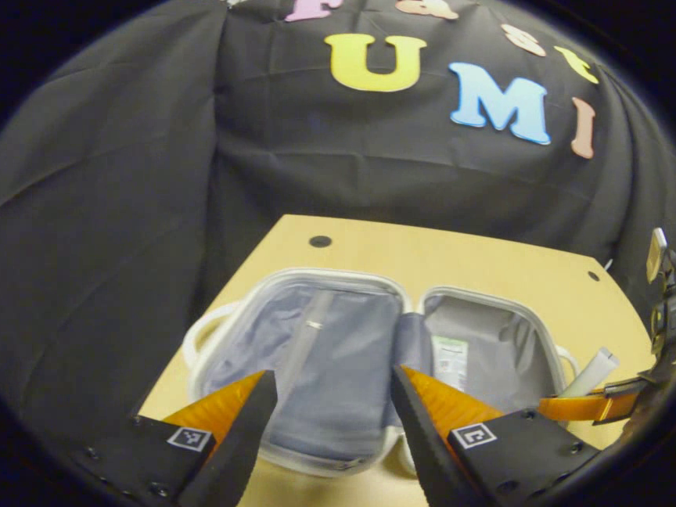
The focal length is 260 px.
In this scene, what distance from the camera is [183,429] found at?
0.06 meters

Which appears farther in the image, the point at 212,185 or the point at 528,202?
the point at 212,185

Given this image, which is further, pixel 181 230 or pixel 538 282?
pixel 181 230

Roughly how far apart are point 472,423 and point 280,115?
1.16 m

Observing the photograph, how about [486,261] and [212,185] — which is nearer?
[486,261]

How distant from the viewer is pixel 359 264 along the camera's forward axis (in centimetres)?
61.6

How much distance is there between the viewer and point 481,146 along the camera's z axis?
779mm

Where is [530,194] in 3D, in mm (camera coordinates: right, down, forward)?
(795, -295, 789)

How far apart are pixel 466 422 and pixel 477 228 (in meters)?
1.01

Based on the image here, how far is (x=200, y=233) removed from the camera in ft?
3.48

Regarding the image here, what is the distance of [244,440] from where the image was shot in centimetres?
6.9

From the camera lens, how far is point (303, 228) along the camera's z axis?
77.0cm

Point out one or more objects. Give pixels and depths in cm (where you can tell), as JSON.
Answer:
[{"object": "green-topped label", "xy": [451, 359]}, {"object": "small white suitcase", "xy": [332, 275]}, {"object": "wooden table", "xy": [457, 255], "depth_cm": 67.3}]

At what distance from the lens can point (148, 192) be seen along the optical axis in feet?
2.39

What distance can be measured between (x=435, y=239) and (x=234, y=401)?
756 millimetres

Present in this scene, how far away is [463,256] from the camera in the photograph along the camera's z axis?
2.199 feet

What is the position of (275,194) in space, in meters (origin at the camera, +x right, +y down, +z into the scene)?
(-0.275, -0.298, 1.051)

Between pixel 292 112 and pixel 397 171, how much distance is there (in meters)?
0.52
